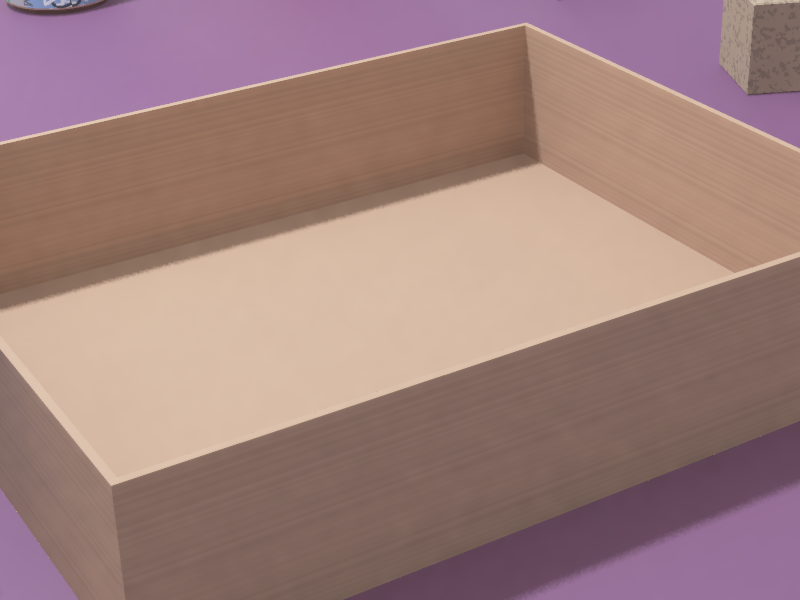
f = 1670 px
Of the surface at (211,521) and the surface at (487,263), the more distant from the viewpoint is the surface at (487,263).
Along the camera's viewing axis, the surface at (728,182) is 649 millimetres out.
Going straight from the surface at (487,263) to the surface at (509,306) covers 37 millimetres.
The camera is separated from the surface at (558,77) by 730 millimetres.
